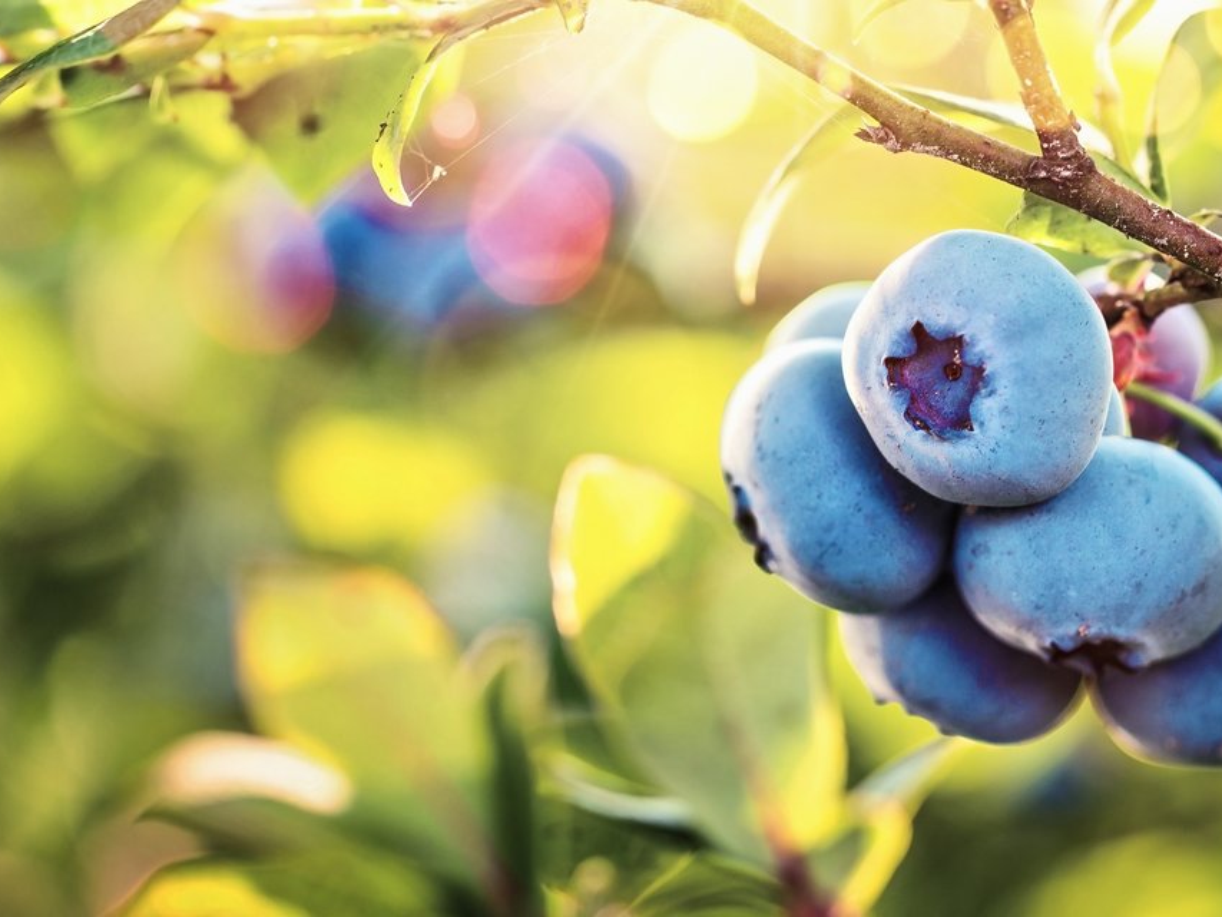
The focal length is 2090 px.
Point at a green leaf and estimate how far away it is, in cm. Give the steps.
Position in the image: (699, 659)
Endpoints: (575, 462), (810, 847)
Span in the image = √((810 - 575)² + (847 - 462)²) = 451 px
Actual span ≈ 2.9 cm
Distance from the camera = focal length · actual span / span in the image = 2090 · 2.9 / 451 = 13.4 cm
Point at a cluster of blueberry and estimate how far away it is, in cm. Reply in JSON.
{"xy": [1045, 512], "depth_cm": 10.7}
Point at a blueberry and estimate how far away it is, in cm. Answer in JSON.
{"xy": [1108, 562], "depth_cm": 10.5}
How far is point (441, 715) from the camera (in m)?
0.140
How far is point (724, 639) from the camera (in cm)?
13.6
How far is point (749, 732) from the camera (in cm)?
13.7
